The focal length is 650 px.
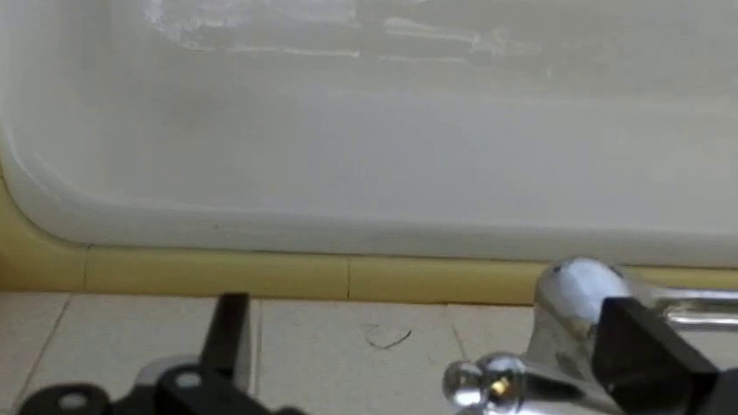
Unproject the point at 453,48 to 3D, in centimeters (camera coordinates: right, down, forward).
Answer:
(6.0, -11.6, 49.1)

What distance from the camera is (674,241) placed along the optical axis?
421mm

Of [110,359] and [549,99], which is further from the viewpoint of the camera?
[549,99]

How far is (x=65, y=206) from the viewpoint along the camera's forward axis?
354 mm

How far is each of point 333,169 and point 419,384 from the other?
6.04 inches

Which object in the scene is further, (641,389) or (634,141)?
(634,141)

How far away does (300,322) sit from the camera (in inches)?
14.00

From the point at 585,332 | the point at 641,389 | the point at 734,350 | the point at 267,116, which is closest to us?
the point at 641,389

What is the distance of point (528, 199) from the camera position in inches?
16.59

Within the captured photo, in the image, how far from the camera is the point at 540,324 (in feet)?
0.79

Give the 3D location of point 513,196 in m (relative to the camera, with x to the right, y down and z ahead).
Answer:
(0.090, -0.007, 0.421)

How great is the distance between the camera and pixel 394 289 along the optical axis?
0.39 m

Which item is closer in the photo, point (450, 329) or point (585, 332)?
point (585, 332)

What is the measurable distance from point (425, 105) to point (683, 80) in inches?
8.14

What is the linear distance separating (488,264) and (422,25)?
0.19 metres

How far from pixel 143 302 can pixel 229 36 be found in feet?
0.67

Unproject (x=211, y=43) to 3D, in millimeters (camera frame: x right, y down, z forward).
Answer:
(-111, -115, 454)

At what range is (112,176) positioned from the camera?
37.5 cm

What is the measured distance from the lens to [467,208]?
0.41m

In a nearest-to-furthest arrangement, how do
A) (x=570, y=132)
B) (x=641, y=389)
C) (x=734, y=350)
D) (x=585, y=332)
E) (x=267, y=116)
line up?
1. (x=641, y=389)
2. (x=585, y=332)
3. (x=734, y=350)
4. (x=267, y=116)
5. (x=570, y=132)

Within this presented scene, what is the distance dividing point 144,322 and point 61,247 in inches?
2.72

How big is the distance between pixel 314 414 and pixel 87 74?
260 millimetres

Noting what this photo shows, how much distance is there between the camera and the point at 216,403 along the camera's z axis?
104 mm
